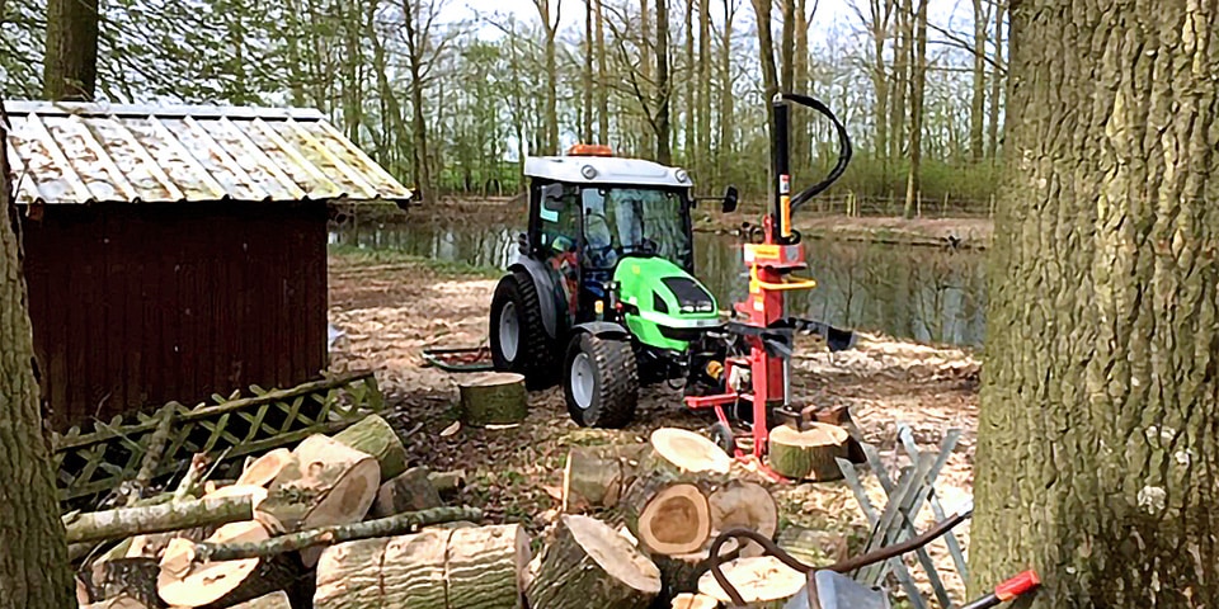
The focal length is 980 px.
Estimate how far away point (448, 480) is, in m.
4.762
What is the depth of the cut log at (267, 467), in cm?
405.5
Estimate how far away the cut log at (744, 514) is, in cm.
383.6
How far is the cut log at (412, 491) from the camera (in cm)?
416.4
